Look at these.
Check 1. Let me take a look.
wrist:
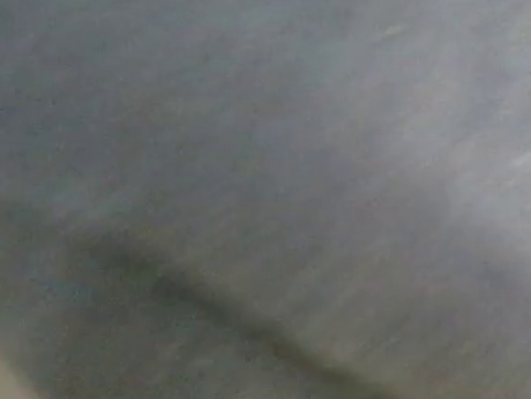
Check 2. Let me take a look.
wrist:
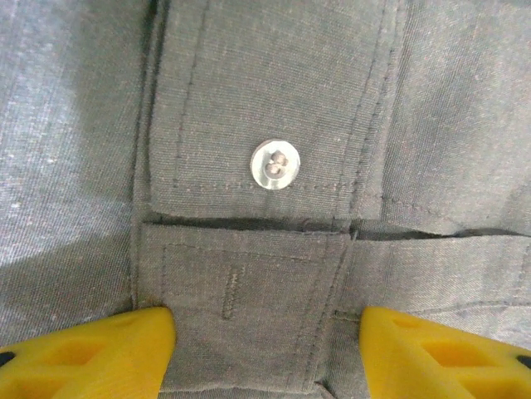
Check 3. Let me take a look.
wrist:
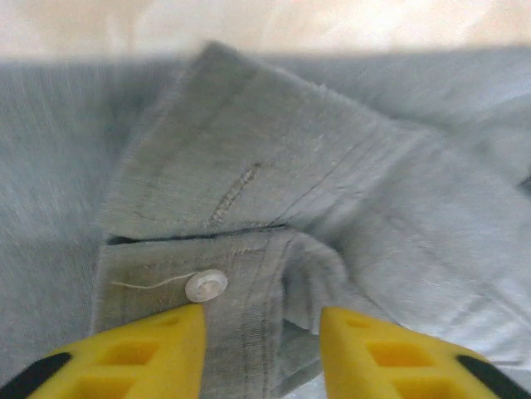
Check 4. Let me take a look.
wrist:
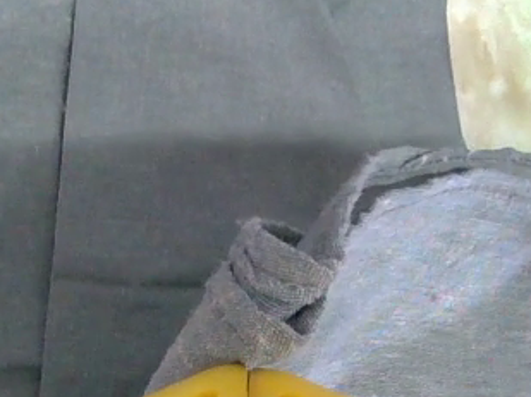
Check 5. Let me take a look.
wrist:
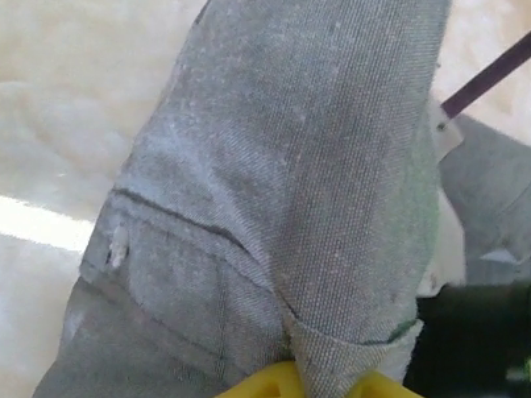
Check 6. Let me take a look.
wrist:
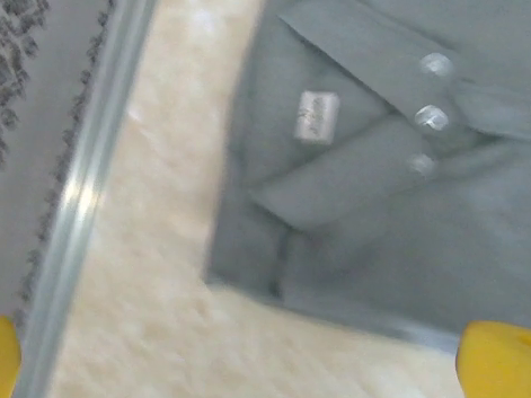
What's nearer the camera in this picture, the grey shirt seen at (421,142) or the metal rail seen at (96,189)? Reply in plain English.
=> Between the metal rail seen at (96,189) and the grey shirt seen at (421,142), the nearer to the camera turns out to be the grey shirt.
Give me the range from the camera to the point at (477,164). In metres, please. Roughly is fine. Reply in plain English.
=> The estimated depth of the point at (477,164) from the camera is 0.29 m.
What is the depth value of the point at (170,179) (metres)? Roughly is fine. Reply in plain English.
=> The point at (170,179) has a depth from the camera of 0.35 m.
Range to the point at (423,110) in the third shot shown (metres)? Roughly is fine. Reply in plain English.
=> By my estimate, the point at (423,110) in the third shot shown is 0.12 m from the camera.
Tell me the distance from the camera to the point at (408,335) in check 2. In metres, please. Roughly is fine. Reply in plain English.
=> The photo places the point at (408,335) in check 2 at a depth of 0.07 m.
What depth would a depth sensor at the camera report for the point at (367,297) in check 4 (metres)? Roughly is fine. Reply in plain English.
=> The range from the camera to the point at (367,297) in check 4 is 0.15 m.
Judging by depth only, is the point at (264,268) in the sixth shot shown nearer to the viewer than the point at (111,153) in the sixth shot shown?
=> Yes
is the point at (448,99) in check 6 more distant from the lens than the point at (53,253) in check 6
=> No
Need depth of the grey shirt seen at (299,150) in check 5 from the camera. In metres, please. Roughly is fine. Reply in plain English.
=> The distance between the lens and the grey shirt seen at (299,150) in check 5 is 0.08 m.
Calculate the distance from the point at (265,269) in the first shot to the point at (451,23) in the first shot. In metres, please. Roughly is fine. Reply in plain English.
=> Going straight from the point at (265,269) in the first shot to the point at (451,23) in the first shot covers 0.03 m.
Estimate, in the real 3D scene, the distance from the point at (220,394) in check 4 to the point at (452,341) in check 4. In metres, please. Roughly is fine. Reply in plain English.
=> Measured point to point, the point at (220,394) in check 4 and the point at (452,341) in check 4 are 0.10 m apart.
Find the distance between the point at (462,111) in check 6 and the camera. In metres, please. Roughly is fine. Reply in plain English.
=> The depth of the point at (462,111) in check 6 is 0.28 m.
